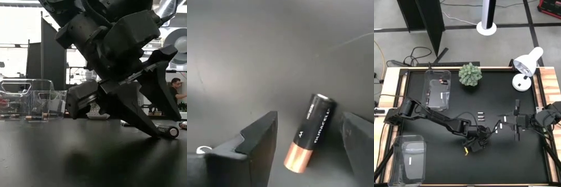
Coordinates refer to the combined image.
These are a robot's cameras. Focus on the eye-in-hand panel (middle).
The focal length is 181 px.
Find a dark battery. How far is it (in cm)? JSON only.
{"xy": [313, 132], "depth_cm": 11.0}
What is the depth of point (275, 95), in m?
0.13
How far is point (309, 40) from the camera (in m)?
0.13
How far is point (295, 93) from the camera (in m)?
0.13
